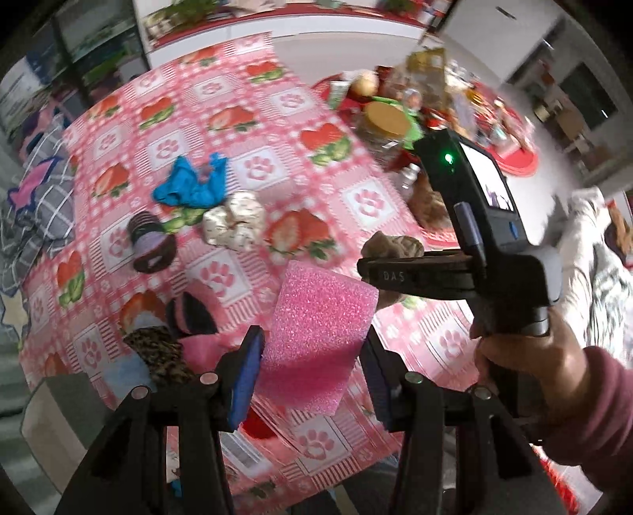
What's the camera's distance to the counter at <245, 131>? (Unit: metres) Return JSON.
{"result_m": 0.348}
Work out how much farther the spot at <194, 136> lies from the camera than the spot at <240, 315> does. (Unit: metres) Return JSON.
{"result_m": 0.047}
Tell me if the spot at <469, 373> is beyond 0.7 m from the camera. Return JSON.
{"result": false}
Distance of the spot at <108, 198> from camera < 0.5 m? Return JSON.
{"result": true}
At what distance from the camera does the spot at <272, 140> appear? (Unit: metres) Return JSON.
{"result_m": 0.350}
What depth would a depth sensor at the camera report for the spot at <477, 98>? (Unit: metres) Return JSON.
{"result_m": 0.568}
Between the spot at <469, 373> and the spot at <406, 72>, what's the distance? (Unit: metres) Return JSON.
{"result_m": 0.911}
